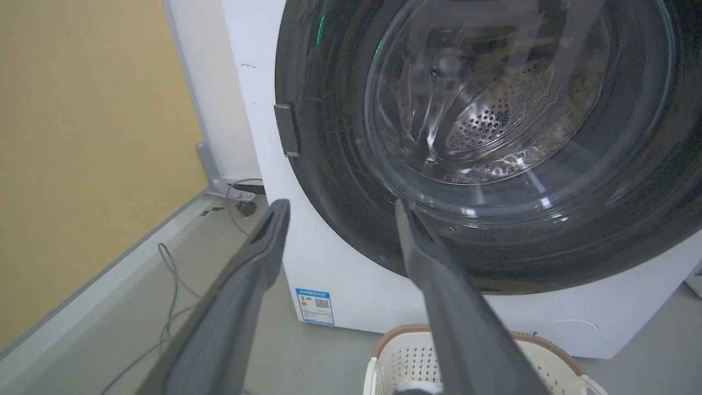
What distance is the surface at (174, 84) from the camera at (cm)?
roughly 82.7 cm
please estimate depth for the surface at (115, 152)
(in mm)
roughly 688 mm
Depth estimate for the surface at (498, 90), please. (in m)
roughly 0.316 m
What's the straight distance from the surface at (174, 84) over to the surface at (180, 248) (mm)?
roughly 527 mm
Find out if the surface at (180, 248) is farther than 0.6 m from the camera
yes
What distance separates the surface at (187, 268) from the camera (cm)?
roughly 78.3 cm
